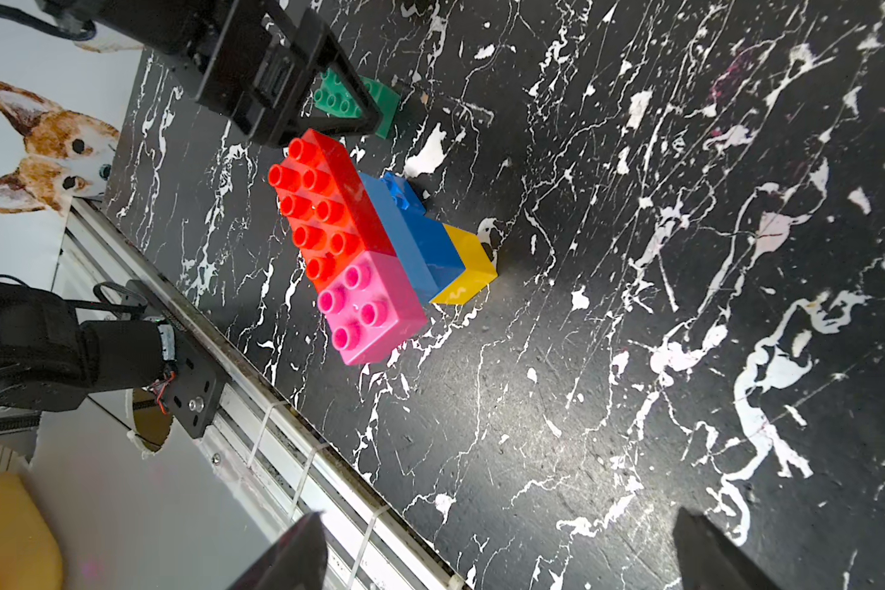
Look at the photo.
<question>Hey, is the hand aimed at the pink brick at column 372, row 307 to within about 30 mm?</question>
<answer>no</answer>
<question>Which way is the green lego brick at column 334, row 100 from the fingertips, left or right, and how far (mm)? Answer in a sentence.</question>
<answer>The arm's lateral step to align the jaws with the green lego brick at column 334, row 100 is 105 mm left.</answer>
<question>What's the distance from my viewpoint to the green lego brick at column 334, row 100 (mm)? Answer in a sentence.</question>
<answer>Relative to the camera, the green lego brick at column 334, row 100 sits at a depth of 254 mm.</answer>
